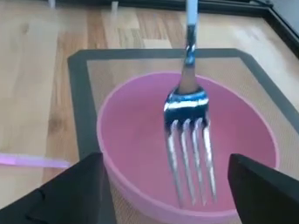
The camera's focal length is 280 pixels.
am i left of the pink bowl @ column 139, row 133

no

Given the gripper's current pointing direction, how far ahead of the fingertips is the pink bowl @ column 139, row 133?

roughly 15.8 centimetres

